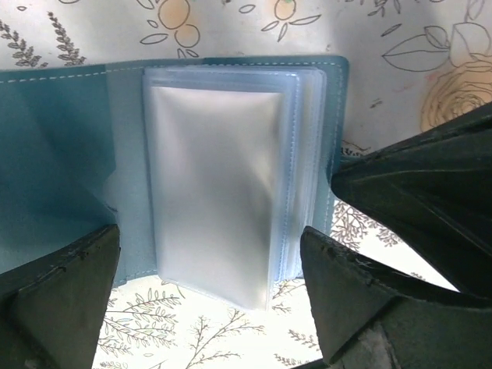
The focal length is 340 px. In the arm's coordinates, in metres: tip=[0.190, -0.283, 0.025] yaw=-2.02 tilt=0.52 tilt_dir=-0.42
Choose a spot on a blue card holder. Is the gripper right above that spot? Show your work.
Blue card holder: pixel (20, 155)
Going straight down, the gripper lands at: (207, 233)
Offset right in the picture ≈ -0.071 m
Offset up in the picture ≈ 0.038 m
Picture right, in the arm's axes = (cos(yaw), sin(yaw)) = (cos(-2.02), sin(-2.02)) = (-0.434, -0.901)
Picture up, in the arm's axes = (-sin(yaw), cos(yaw)) = (0.901, -0.434)
Move = offset right × picture right + offset up × picture up = -0.071 × (-0.434, -0.901) + 0.038 × (0.901, -0.434) = (0.065, 0.047) m
Goal = tip + move = (0.190, -0.283) + (0.065, 0.047) = (0.255, -0.236) m
Distance to move = √(0.065² + 0.047²) = 0.080 m
Lined up (within 0.02 m)? 0.080 ≥ 0.02, so no
